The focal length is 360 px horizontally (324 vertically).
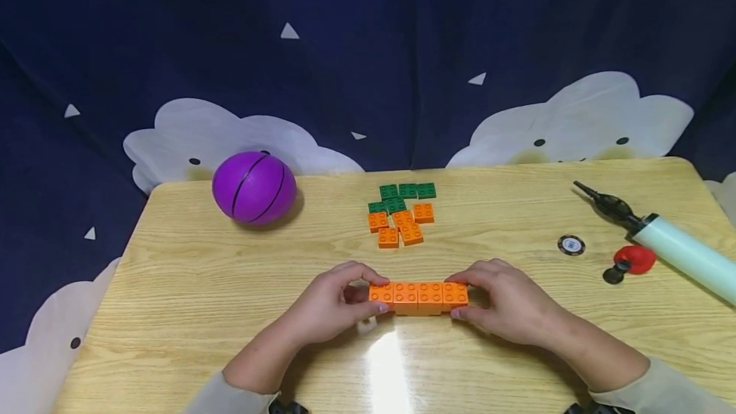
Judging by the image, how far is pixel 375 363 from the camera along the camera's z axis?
471 millimetres

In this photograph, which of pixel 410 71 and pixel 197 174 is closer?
pixel 410 71

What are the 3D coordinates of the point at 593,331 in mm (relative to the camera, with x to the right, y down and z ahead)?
(235, 144, 363)

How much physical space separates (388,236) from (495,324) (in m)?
0.23

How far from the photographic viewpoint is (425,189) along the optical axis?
2.089 ft

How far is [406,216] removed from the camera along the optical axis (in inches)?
23.26

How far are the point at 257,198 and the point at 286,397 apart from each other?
1.026ft

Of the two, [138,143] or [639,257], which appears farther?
[138,143]

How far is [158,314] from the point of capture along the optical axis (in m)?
0.55

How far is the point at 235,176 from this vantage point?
21.93 inches

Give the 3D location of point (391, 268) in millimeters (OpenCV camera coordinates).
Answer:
(36, 107, 558)

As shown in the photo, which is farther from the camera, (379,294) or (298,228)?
(298,228)

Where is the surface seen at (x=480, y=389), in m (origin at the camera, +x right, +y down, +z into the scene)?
(0.142, 0.257, 0.438)

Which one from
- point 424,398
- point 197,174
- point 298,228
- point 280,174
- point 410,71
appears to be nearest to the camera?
point 424,398

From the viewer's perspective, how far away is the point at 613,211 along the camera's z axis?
1.825 ft

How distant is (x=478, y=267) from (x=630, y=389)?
0.20 meters

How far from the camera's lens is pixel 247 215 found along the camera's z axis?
56.7 centimetres

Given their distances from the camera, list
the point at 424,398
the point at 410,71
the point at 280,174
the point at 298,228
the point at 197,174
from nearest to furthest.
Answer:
the point at 424,398 → the point at 410,71 → the point at 280,174 → the point at 298,228 → the point at 197,174

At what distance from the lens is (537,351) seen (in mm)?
460

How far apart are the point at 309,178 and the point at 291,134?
10.7cm

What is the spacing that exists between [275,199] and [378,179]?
19.6cm

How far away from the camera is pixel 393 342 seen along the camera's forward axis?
0.48m

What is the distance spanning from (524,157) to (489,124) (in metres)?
0.11
